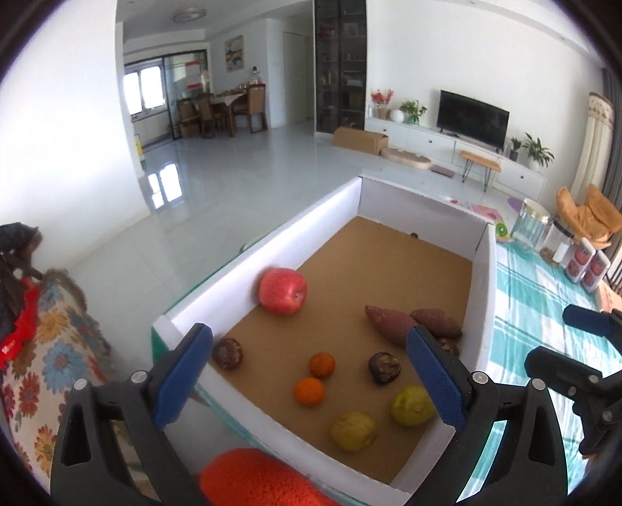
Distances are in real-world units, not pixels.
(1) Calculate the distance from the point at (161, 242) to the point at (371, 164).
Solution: 2.09 m
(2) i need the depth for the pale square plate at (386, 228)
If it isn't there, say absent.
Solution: absent
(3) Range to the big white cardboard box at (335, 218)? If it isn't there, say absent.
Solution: 0.46 m
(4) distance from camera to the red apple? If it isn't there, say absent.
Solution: 0.31 m
